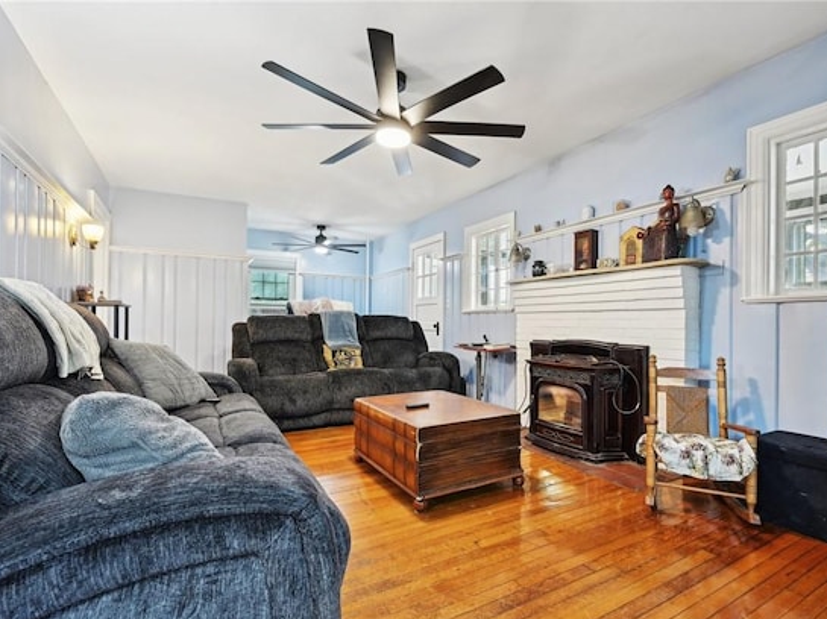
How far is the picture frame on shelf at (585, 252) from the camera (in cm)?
355.9
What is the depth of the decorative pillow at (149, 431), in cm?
94.4
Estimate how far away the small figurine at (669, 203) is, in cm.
288.4
